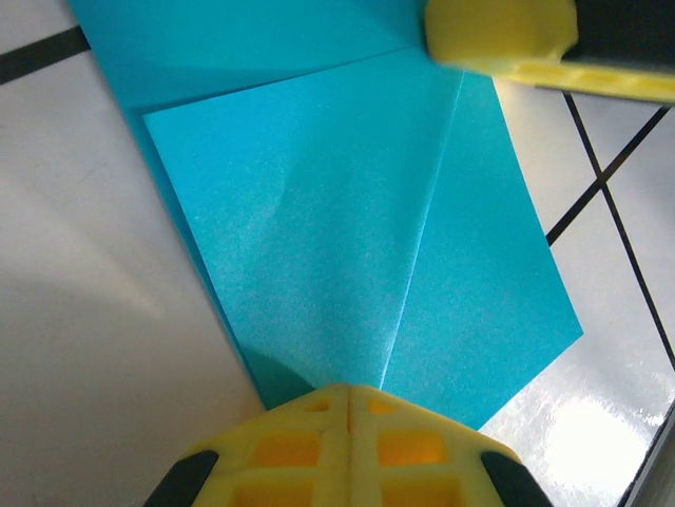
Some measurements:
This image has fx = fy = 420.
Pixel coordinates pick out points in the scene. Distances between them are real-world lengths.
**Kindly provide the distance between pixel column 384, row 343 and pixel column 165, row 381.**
49 mm

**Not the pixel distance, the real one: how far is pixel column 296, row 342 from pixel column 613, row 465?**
132 mm

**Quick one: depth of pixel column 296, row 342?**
89 mm

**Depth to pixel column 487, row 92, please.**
116 mm

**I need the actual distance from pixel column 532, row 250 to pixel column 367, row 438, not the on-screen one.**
84 mm

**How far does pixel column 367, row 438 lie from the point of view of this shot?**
69 mm

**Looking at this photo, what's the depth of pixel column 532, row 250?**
125 mm

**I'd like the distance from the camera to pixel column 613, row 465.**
146 mm

